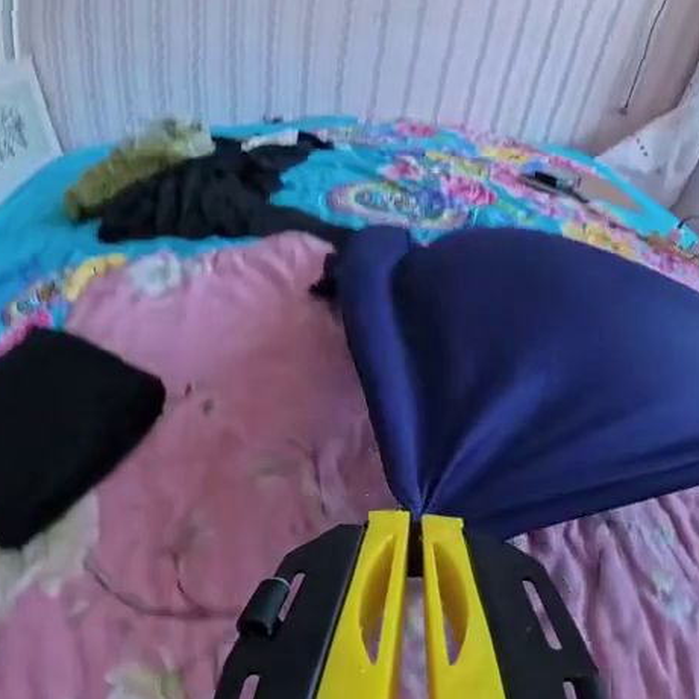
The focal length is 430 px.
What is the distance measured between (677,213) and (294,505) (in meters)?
2.503

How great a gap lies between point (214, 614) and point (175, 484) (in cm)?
15.5

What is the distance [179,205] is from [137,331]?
438 mm

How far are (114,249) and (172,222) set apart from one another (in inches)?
5.10

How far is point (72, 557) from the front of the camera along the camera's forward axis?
0.346 metres

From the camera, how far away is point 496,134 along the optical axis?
1.901 meters

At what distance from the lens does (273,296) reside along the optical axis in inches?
26.59

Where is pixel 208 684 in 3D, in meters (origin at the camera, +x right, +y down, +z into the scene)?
(-0.129, 0.253, 0.263)

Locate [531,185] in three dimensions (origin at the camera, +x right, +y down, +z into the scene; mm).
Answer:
(551, -569, 1317)

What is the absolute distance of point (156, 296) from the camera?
686 mm

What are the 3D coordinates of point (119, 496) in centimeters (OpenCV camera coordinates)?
(-25.2, 13.5, 41.0)

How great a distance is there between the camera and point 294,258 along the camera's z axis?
2.511 ft

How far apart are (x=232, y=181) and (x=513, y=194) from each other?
0.757 meters

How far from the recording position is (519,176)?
1376mm

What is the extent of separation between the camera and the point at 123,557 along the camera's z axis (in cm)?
35.1

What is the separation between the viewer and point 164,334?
601mm

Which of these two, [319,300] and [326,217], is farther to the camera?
[326,217]

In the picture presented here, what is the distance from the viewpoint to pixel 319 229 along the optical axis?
882mm

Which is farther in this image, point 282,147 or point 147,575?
point 282,147

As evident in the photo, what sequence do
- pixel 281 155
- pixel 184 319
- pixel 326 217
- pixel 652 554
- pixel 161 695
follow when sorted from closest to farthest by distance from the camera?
pixel 161 695, pixel 652 554, pixel 184 319, pixel 326 217, pixel 281 155

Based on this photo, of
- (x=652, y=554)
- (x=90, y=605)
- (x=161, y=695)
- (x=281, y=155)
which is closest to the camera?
(x=161, y=695)

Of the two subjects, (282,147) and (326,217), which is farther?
(282,147)

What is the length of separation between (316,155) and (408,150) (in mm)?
325
